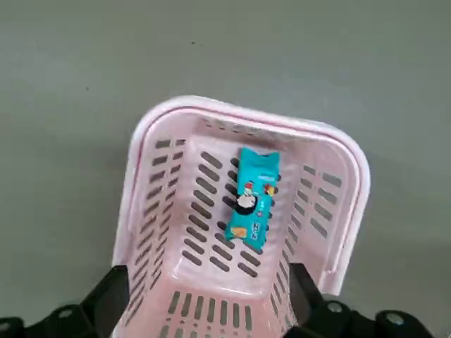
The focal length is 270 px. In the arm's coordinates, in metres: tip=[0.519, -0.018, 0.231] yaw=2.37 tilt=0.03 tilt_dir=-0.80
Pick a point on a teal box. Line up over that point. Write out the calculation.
Teal box: pixel (252, 198)
Where the gripper would land: (226, 190)
Error right in the picture ≈ 0.035 m
Error up in the picture ≈ -0.003 m
Picture right, in the arm's axes = (cos(yaw), sin(yaw)) = (cos(2.37), sin(2.37)) = (-0.717, 0.697)
Picture up, in the arm's axes = (-sin(yaw), cos(yaw)) = (-0.697, -0.717)
Move = error right × picture right + error up × picture up = 0.035 × (-0.717, 0.697) + (-0.003) × (-0.697, -0.717) = (-0.023, 0.027) m
Goal = tip + move = (0.519, -0.018) + (-0.023, 0.027) = (0.496, 0.009) m
Distance to move = √((-0.023)² + 0.027²) = 0.035 m
Lined up before moving (within 0.02 m)? 0.035 ≥ 0.02, so no
